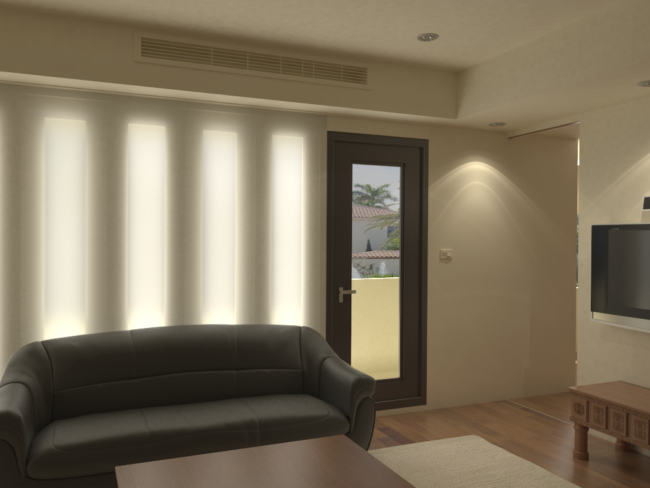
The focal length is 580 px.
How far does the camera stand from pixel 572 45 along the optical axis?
3.83 meters

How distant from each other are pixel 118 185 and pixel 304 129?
1.54 metres

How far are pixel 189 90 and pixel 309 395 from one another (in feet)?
7.65

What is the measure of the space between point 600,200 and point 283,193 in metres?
2.52

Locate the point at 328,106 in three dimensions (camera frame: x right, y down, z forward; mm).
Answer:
(25, -1082, 4537)

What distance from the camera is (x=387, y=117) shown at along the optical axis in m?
4.94

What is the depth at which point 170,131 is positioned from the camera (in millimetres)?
4321

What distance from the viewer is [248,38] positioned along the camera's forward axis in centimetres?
415

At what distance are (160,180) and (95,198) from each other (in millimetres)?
470

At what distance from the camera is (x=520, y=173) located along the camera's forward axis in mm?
5668

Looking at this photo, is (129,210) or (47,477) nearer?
(47,477)

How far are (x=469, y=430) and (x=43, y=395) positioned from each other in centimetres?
320

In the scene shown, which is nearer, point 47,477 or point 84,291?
point 47,477

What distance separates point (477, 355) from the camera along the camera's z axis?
216 inches

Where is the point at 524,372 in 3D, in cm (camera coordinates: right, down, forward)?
(197, 127, 571)

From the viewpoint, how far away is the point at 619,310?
14.0 feet

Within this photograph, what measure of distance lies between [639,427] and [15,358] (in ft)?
13.1

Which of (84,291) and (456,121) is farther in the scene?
(456,121)

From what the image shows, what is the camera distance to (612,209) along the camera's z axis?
14.7 ft

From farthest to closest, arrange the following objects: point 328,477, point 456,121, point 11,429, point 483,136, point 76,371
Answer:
point 483,136 > point 456,121 > point 76,371 > point 11,429 > point 328,477

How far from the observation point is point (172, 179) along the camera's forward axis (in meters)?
4.33

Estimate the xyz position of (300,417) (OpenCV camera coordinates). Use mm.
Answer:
(-157, 1100, 3659)

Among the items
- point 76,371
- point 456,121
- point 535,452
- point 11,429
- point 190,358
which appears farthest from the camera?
point 456,121
